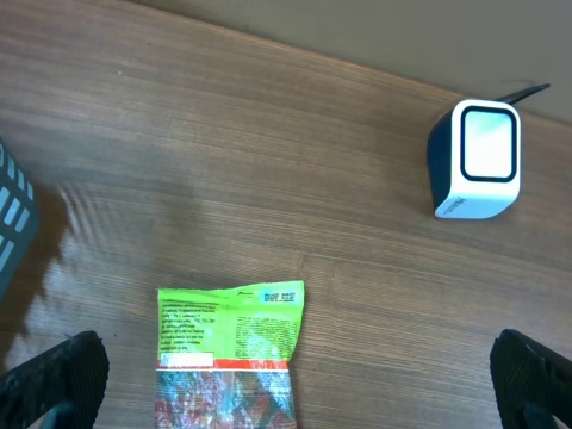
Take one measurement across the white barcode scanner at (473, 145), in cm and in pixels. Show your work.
True span ≈ 10.2 cm
Endpoints: (431, 133), (519, 158)
Span in pixels = √((519 − 431)² + (158 − 133)²) = 91 px
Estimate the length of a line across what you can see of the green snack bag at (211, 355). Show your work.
True span ≈ 12.2 cm
Endpoints: (157, 355), (291, 355)
Span in pixels = 291 − 157 = 134 px
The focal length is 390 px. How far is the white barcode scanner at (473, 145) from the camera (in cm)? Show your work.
Depth = focal length × true span ÷ span in pixels = 390 × 10.2 ÷ 91 = 43.7 cm
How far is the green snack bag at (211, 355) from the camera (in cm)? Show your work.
Depth = focal length × true span ÷ span in pixels = 390 × 12.2 ÷ 134 = 35.5 cm
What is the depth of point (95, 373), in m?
0.092
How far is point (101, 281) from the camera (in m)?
0.380
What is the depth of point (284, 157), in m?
0.465
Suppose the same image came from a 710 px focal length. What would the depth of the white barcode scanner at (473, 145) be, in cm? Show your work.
Depth = focal length × true span ÷ span in pixels = 710 × 10.2 ÷ 91 = 79.6 cm
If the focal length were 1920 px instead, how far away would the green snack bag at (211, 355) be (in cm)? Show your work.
Depth = focal length × true span ÷ span in pixels = 1920 × 12.2 ÷ 134 = 174.8 cm
